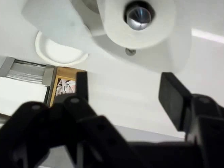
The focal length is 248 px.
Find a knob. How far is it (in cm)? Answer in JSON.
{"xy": [139, 19], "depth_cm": 32.6}
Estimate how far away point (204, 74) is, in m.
0.739
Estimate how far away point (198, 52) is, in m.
0.708
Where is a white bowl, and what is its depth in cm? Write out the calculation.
Pixel: (60, 50)
Opposite edges: (34, 42), (78, 63)
Span in pixels = √((78 - 34)² + (63 - 42)²) = 49 px
Actual span ≈ 13.4 cm
Depth = focal length · actual span / span in pixels = 248 · 13.4 / 49 = 67.8 cm
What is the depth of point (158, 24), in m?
0.348
